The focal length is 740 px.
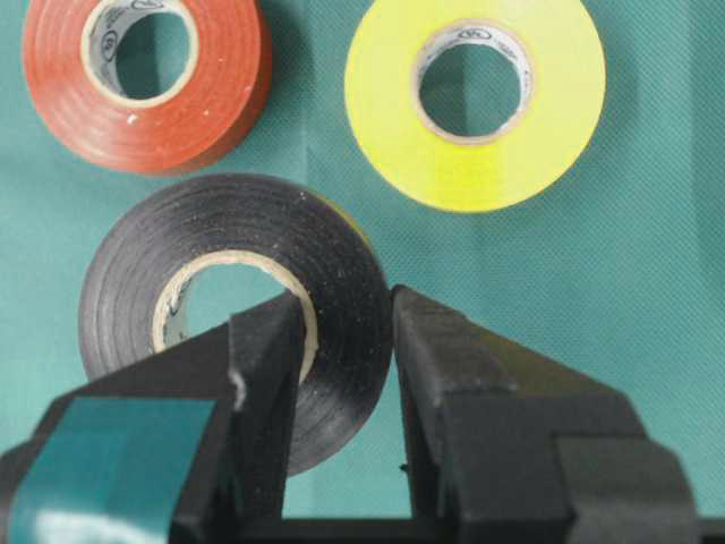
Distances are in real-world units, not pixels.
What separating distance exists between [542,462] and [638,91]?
177mm

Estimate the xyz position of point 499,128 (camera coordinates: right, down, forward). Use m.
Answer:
(0.044, -0.048, 0.229)

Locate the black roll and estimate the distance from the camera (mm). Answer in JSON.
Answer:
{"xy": [341, 260], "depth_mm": 153}

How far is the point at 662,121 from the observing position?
224 millimetres

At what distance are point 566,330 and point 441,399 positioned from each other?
14.7 cm

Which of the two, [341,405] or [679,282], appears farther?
[679,282]

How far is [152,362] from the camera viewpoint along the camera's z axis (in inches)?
3.99

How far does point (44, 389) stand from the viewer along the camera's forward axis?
0.248 m

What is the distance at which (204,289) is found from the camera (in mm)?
240

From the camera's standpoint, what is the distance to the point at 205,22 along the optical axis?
8.61 inches

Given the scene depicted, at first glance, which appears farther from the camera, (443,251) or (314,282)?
(443,251)

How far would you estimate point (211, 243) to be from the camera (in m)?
0.153

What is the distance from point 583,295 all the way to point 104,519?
18.1cm

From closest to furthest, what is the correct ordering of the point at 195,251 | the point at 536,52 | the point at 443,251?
the point at 195,251, the point at 536,52, the point at 443,251

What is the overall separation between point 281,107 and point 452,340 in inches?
5.67

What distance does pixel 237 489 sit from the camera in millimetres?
92

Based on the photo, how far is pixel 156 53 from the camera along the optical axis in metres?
0.239

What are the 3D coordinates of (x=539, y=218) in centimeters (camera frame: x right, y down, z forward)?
(5.6, -2.0, 22.9)
